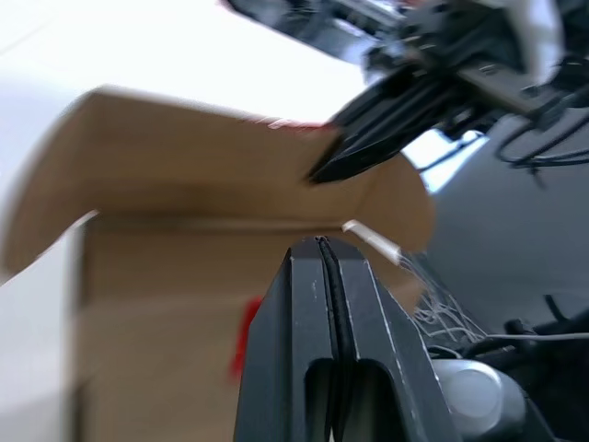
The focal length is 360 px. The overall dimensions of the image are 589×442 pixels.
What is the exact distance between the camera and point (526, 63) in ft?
0.486

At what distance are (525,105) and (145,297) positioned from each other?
169 mm

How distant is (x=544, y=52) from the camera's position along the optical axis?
14.7 centimetres

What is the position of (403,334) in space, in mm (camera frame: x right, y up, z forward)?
(19, -20, 63)

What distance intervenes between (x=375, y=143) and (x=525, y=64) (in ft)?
0.225

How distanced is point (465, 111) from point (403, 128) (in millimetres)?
31

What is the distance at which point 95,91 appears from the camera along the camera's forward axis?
11.0 cm

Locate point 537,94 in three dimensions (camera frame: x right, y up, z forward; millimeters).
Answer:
(96, 51, 142)

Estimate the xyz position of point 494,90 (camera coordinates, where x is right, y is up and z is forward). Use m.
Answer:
(0.081, 0.053, 0.146)

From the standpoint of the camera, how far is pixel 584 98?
0.531ft

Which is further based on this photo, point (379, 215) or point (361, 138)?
point (379, 215)

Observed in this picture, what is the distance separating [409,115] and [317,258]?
109mm

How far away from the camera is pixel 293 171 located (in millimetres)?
166

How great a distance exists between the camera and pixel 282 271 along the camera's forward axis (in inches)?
3.02

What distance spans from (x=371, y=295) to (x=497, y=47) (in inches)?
5.43

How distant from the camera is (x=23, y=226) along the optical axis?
0.330 ft

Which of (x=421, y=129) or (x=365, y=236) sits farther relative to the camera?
(x=365, y=236)

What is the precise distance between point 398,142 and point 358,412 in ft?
0.425

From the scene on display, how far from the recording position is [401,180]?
201mm

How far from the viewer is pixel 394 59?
0.550 feet

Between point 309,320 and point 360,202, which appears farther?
point 360,202

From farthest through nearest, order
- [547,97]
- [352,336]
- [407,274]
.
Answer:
[407,274]
[547,97]
[352,336]

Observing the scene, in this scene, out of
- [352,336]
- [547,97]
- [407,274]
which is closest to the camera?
[352,336]
